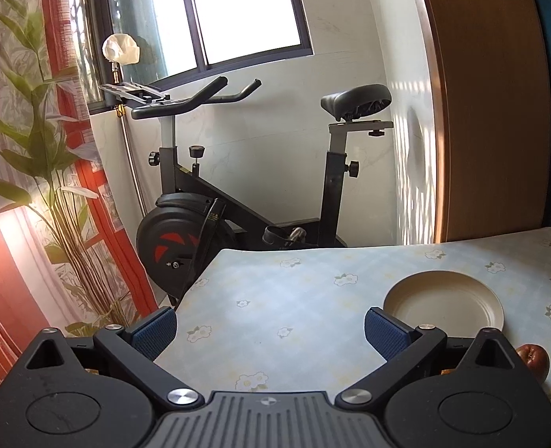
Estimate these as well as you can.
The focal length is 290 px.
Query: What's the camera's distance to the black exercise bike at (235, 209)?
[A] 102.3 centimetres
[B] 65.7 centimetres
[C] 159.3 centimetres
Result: [A] 102.3 centimetres
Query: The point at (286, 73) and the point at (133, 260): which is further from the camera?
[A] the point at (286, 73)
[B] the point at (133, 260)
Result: [A] the point at (286, 73)
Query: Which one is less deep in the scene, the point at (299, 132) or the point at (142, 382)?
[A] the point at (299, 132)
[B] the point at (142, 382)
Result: [B] the point at (142, 382)
